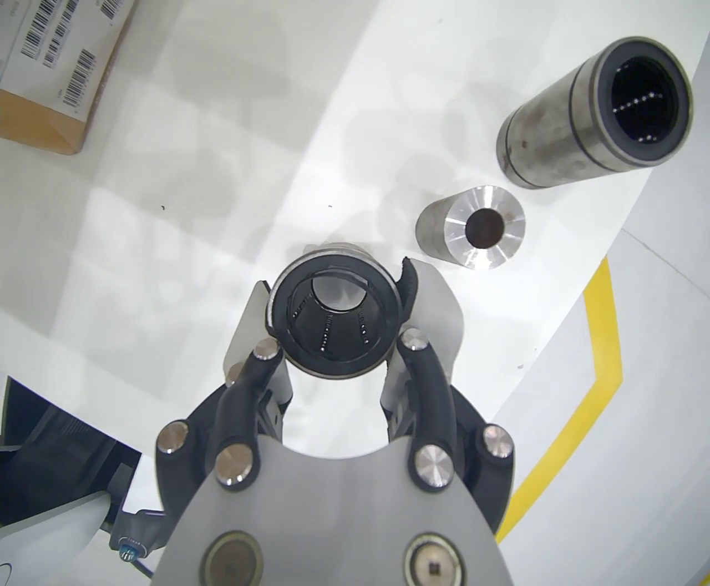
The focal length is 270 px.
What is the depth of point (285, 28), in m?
0.146
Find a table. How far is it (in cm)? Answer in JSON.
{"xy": [222, 166], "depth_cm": 16.0}
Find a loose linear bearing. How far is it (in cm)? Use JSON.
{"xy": [561, 138], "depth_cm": 10.6}
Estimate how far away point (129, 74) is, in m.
0.151
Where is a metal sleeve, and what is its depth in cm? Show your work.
Location: (472, 227)
Edges: (458, 193), (485, 270)
Size in pixels = √((485 - 458)² + (270 - 193)²) = 82 px
Actual size ≈ 3.6 cm
Distance from the camera = focal length · actual size / size in pixels = 270 · 3.6 / 82 = 11.9 cm
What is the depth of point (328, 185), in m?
0.161
